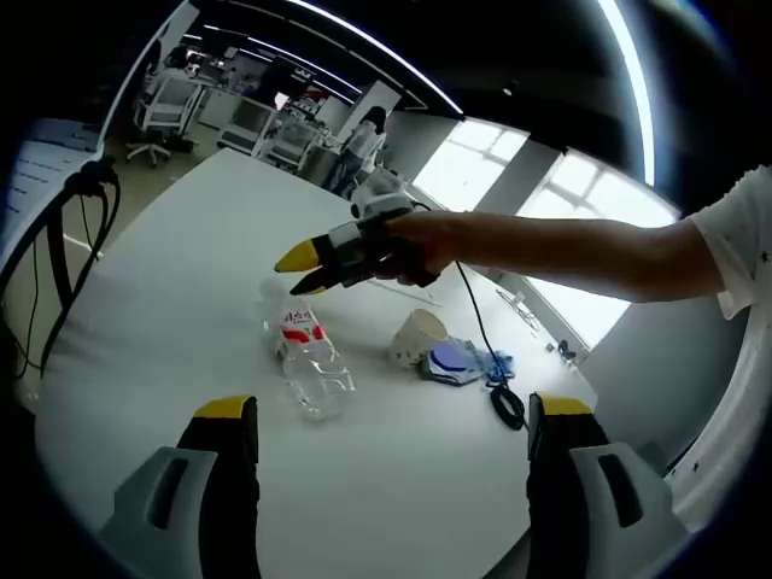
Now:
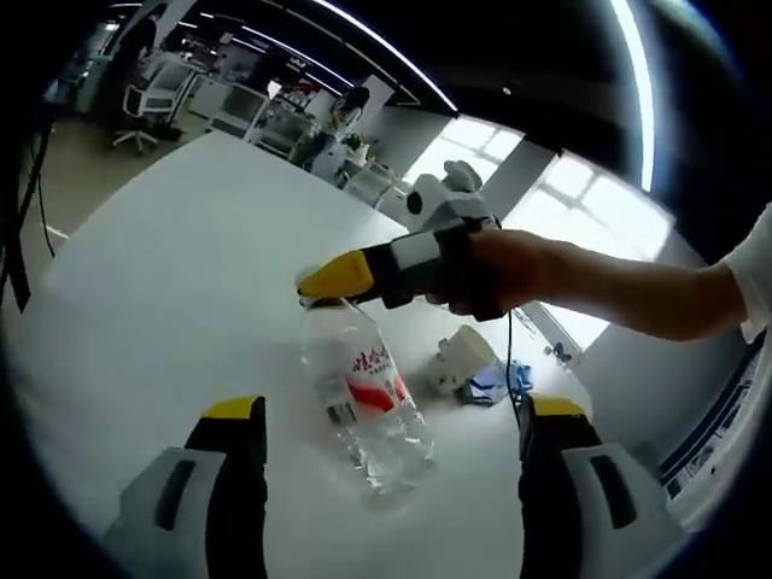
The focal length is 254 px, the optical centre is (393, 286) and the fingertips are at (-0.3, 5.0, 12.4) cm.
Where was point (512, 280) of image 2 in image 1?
[429, 251]
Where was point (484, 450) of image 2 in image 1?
[453, 431]
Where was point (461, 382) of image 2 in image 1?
[416, 358]
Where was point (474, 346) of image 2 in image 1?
[425, 326]
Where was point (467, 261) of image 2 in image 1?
[389, 241]
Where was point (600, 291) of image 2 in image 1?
[524, 254]
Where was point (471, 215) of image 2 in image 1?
[385, 209]
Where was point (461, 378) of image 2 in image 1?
[415, 353]
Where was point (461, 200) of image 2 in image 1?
[379, 201]
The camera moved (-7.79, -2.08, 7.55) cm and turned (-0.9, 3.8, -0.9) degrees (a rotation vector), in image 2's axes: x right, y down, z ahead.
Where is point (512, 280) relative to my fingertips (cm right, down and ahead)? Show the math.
Match in image 1: (429, 251)
Lens distortion: too large to triangulate
Estimated depth ≈ 20.3 cm
Right of the camera ≈ 10.3 cm
Down from the camera ≈ -0.5 cm
From the fingertips = (right, down, depth) - fingertips = (10.3, -0.5, 20.3) - (-0.3, 5.0, 12.4) = (10.6, -5.5, 7.9) cm
Between the fingers? no
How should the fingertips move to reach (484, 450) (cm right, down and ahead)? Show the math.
Match in image 1: (453, 431)
Lens distortion: too large to triangulate
Estimated depth ≈ 26.0 cm
Right of the camera ≈ 11.7 cm
Down from the camera ≈ 20.9 cm
From the fingertips = (right, down, depth) - fingertips = (11.7, 20.9, 26.0) - (-0.3, 5.0, 12.4) = (12.0, 15.9, 13.6) cm
Between the fingers? no
